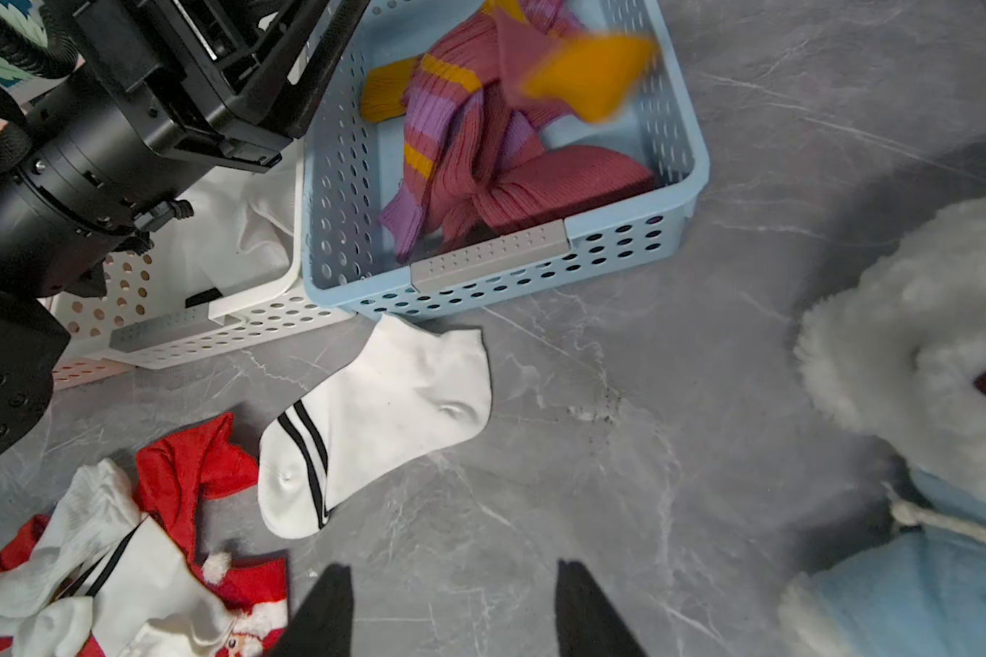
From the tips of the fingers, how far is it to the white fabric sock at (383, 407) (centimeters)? 23.0 cm
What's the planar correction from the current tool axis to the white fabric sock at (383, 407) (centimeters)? 3.9 cm to the left; 10.9 cm down
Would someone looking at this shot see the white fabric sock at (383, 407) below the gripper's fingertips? No
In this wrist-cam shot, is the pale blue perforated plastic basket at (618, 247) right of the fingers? Yes
